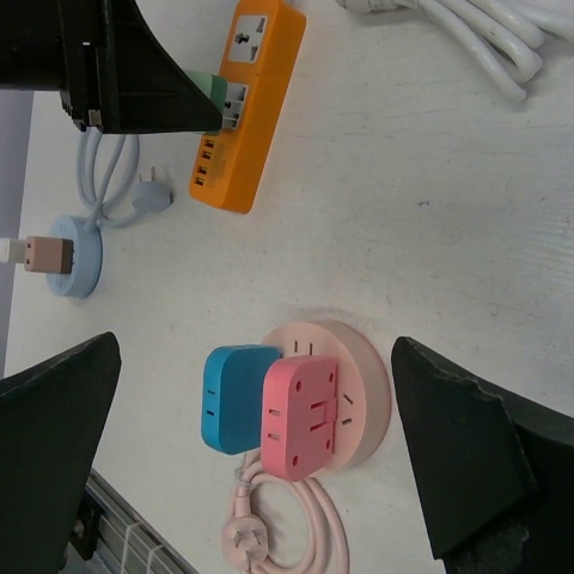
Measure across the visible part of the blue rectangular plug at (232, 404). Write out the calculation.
Physical size ≈ 6.4 cm
Edges: (221, 451), (246, 346)
Size in the image = √((246 − 221)² + (451 − 346)²) = 108 px
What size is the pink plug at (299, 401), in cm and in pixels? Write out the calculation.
Physical size ≈ 6.8 cm
Edges: (296, 481), (302, 357)
Size in the image = √((302 − 296)² + (481 − 357)²) = 124 px
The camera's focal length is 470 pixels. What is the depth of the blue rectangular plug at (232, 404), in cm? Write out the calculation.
Distance from the camera = focal length × physical size ÷ size in the image = 470 × 6.4 ÷ 108 = 27.9 cm
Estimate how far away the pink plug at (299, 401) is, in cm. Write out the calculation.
Distance from the camera = focal length × physical size ÷ size in the image = 470 × 6.8 ÷ 124 = 25.8 cm
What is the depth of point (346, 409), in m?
0.282
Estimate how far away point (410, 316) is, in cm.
28.7
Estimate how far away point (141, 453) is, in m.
0.487
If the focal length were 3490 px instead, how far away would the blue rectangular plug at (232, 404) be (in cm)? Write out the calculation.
Distance from the camera = focal length × physical size ÷ size in the image = 3490 × 6.4 ÷ 108 = 206.8 cm
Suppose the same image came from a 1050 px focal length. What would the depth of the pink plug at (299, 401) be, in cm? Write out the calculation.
Distance from the camera = focal length × physical size ÷ size in the image = 1050 × 6.8 ÷ 124 = 57.6 cm
